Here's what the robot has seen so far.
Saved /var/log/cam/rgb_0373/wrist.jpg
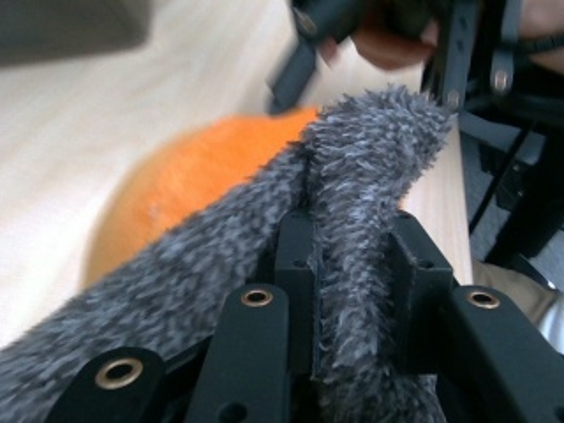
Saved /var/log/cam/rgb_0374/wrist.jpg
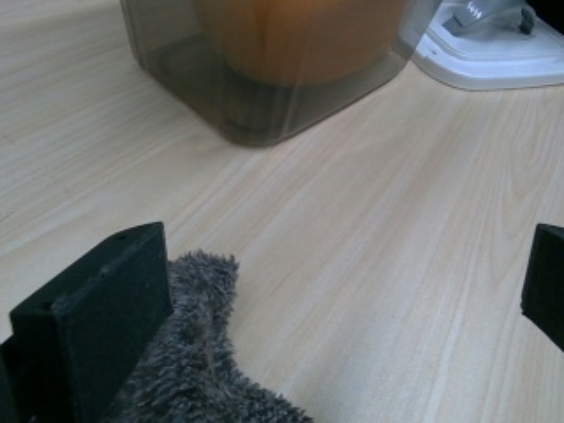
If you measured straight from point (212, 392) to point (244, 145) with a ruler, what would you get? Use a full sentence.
The distance of point (212, 392) from point (244, 145) is about 151 millimeters.
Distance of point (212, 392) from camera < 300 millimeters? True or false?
True.
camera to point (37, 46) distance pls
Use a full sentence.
Seen from the camera, point (37, 46) lies at a depth of 261 millimeters.
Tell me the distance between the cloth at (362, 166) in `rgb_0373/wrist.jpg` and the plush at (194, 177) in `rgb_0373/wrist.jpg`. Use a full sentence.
The 3D distance between the cloth at (362, 166) in `rgb_0373/wrist.jpg` and the plush at (194, 177) in `rgb_0373/wrist.jpg` comes to 58 millimeters.
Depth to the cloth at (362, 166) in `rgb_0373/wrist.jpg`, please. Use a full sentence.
In camera coordinates, the cloth at (362, 166) in `rgb_0373/wrist.jpg` has a depth of 97 millimeters.
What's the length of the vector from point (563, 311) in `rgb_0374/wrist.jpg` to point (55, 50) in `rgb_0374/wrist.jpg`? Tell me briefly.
Straight-line distance, point (563, 311) in `rgb_0374/wrist.jpg` to point (55, 50) in `rgb_0374/wrist.jpg`: 305 millimeters.
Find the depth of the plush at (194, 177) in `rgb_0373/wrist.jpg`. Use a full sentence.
Along the camera's viewing axis, the plush at (194, 177) in `rgb_0373/wrist.jpg` is 128 millimeters out.
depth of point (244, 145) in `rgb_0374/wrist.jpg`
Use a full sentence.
As far as I can tell, point (244, 145) in `rgb_0374/wrist.jpg` is 234 millimeters from the camera.
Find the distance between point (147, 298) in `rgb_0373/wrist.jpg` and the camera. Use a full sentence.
Seen from the camera, point (147, 298) in `rgb_0373/wrist.jpg` lies at a depth of 85 millimeters.
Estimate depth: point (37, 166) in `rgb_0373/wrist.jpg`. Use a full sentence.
Measured from the camera, point (37, 166) in `rgb_0373/wrist.jpg` is 225 millimeters away.
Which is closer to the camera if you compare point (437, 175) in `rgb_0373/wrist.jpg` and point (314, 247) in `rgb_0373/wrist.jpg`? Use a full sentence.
Between point (437, 175) in `rgb_0373/wrist.jpg` and point (314, 247) in `rgb_0373/wrist.jpg`, the one more in the foreground is point (314, 247) in `rgb_0373/wrist.jpg`.
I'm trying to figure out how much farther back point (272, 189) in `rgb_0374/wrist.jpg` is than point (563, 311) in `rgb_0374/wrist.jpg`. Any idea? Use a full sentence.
Along the optical axis, point (272, 189) in `rgb_0374/wrist.jpg` is offset behind point (563, 311) in `rgb_0374/wrist.jpg` by 145 millimeters.
